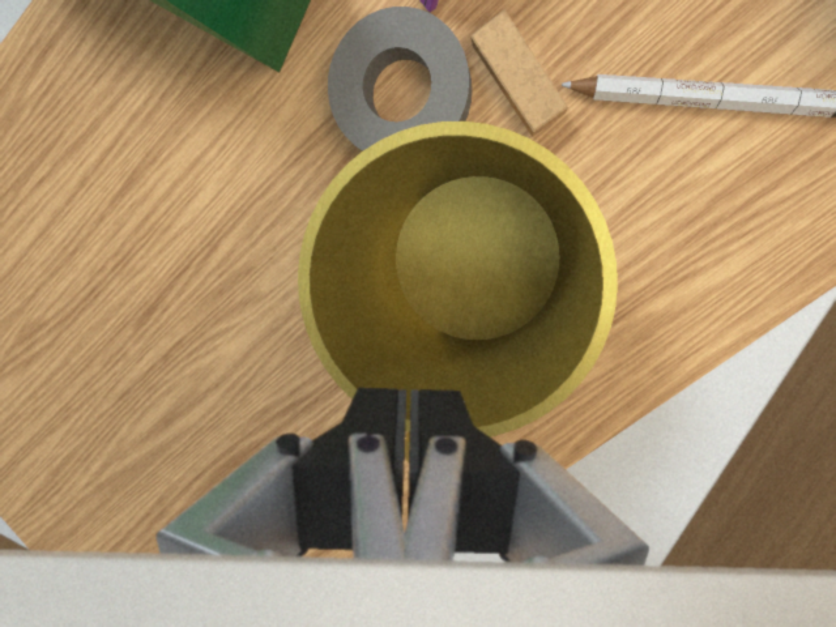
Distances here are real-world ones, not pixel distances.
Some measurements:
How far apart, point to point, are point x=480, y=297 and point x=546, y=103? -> about 9cm
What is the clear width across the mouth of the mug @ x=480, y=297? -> about 8cm
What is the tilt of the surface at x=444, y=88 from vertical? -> about 90 degrees
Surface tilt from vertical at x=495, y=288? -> about 90 degrees
